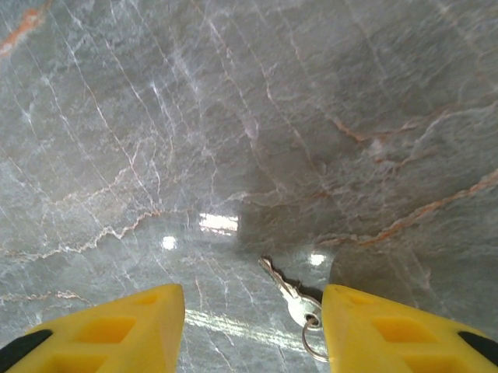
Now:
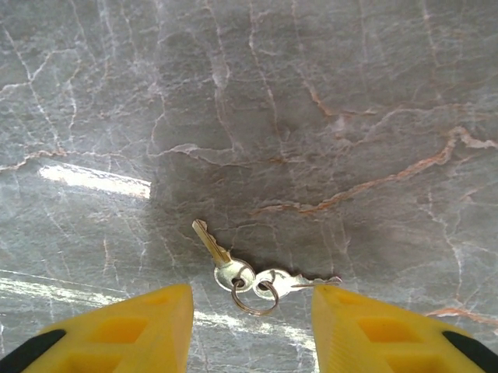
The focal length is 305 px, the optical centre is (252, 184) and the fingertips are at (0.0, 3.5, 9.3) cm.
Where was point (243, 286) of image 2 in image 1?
[318, 324]
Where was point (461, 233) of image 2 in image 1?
out of view
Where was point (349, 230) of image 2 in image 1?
[425, 261]
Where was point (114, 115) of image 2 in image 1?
[183, 178]
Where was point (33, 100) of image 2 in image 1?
[135, 178]
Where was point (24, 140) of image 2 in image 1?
[135, 206]
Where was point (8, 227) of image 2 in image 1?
[136, 272]
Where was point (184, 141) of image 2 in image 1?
[236, 189]
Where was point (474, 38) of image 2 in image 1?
out of view
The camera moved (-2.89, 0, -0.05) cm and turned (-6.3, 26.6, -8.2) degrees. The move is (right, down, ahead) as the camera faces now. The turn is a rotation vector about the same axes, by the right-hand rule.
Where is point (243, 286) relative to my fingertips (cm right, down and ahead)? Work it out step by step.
Same point in image 1: (318, 324)
Lens distortion: small
With the camera's turn undone = (318, 324) rotated by (6.3, -26.6, 8.2) degrees = (156, 285)
Shift in x = 156 - 243 = -87 px
Pixels from centre = 156 - 252 = -96 px
Depth = (focal length · move right - pixels from centre · move ahead) / shift = (305 · (-2.89) - (-96) · (-0.05)) / (-87) = (-881.45 - 4.8) / (-87) = -886.25 / (-87) = 10.2 cm
Right of the camera = (x - centre x) · depth / focal length = (243 - 252) · 10.2 / 305 = -0.3 cm
Down from the camera = (y - centre y) · depth / focal length = (286 - 184) · 10.2 / 305 = 3.4 cm
From the fingertips = (right, down, depth) - fingertips = (-0.3, 3.4, 10.2) - (0.0, 3.5, 9.3) = (-0.3, -0.1, 0.9) cm
Between the fingers? maybe
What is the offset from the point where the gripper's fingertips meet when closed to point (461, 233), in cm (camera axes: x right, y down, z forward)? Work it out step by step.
Same point in image 1: out of view, so can't triangulate
Estimated depth ≈ 9.8 cm
Right of the camera = (x - centre x) · depth / focal length = (461 - 252) · 9.8 / 305 = 6.7 cm
Down from the camera = (y - centre y) · depth / focal length = (233 - 184) · 9.8 / 305 = 1.6 cm
From the fingertips = (right, down, depth) - fingertips = (6.7, 1.6, 9.8) - (0.0, 3.5, 9.3) = (6.7, -1.9, 0.5) cm
Between the fingers? no
